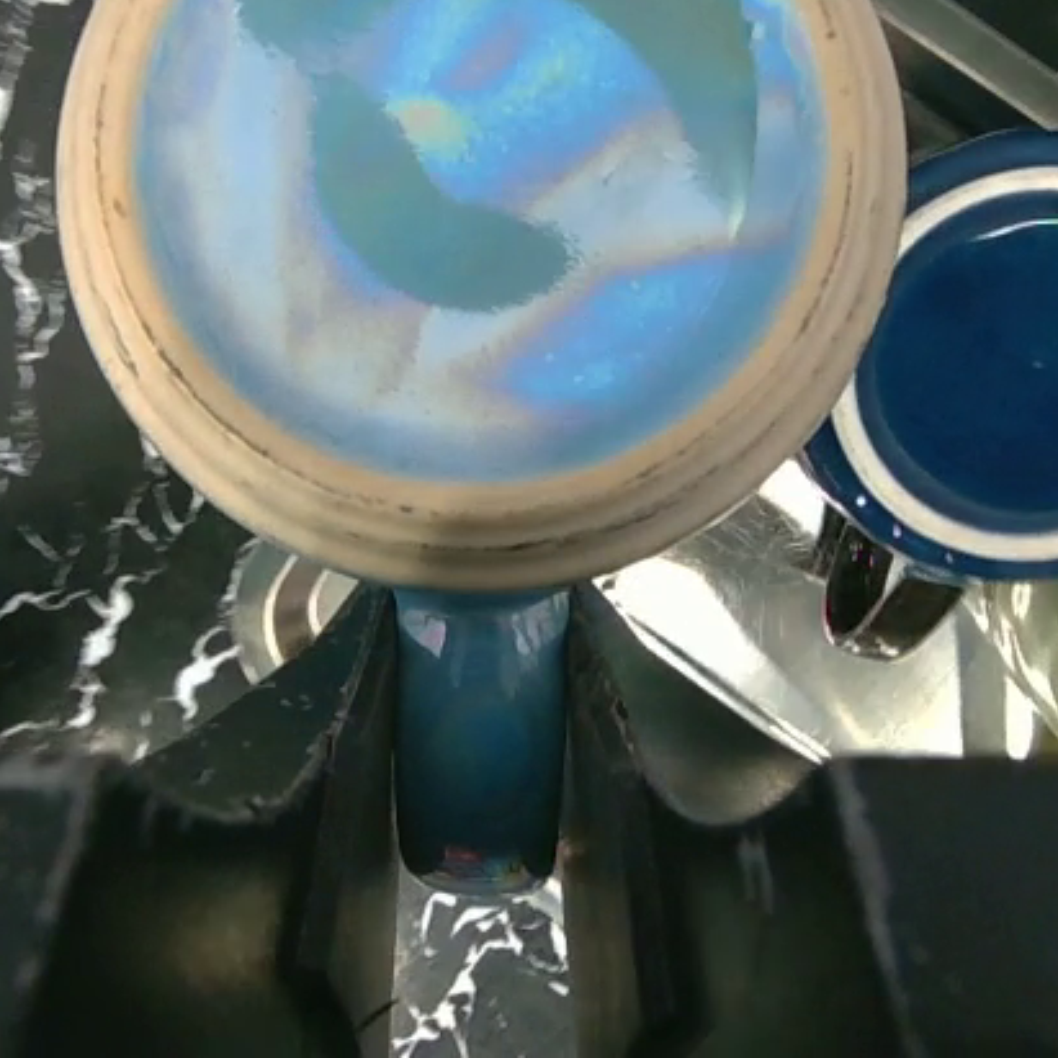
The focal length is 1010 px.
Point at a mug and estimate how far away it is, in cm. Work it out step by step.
Position in the image: (485, 142)
Edge pixels: (78, 54), (768, 470)
Size in pixels = √((768 - 78)² + (470 - 54)²) = 806 px
Physical size ≈ 7.6 cm
Depth = focal length · physical size / size in pixels = 1010 · 7.6 / 806 = 9.5 cm
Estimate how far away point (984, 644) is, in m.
0.269
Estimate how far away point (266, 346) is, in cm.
9.0
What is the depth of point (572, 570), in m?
0.092
